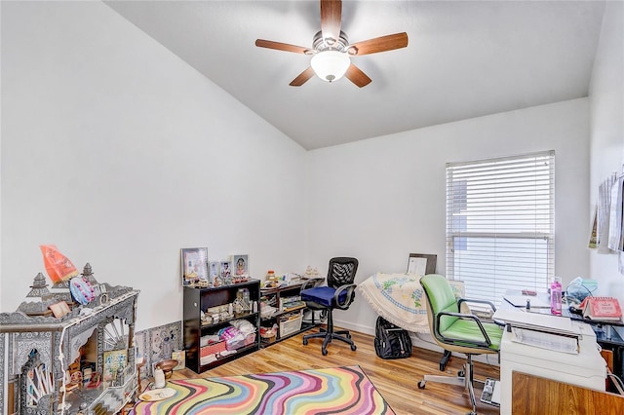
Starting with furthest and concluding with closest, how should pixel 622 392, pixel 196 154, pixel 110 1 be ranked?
pixel 196 154 > pixel 110 1 > pixel 622 392

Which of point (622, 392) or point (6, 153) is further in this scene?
point (6, 153)

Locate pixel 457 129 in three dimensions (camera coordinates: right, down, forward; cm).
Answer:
(157, -85, 335)

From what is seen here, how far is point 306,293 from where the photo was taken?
12.1ft

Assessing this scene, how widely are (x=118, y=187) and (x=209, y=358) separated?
180cm

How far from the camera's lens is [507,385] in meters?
1.66

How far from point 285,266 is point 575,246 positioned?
312 centimetres

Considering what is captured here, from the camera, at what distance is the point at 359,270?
4.05 metres

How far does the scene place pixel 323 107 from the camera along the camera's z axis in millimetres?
3494

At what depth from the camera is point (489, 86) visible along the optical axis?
2727 mm

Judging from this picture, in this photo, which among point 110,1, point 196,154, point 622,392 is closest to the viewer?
point 622,392

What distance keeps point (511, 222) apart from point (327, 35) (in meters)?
2.45

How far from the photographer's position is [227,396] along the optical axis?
98.7 inches

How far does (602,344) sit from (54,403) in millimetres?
2827

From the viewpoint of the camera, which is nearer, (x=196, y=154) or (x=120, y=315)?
(x=120, y=315)

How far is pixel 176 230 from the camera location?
3.05 m

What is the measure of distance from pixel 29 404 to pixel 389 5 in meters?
3.19

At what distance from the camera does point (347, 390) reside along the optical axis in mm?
2609

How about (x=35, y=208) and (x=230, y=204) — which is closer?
(x=35, y=208)

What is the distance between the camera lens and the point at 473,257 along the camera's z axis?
10.6ft

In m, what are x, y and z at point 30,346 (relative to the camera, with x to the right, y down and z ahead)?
(-1.38, 0.68, 1.52)

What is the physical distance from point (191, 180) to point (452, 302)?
2.78 metres

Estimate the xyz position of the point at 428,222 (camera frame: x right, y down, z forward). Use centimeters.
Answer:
(132, 17, 352)
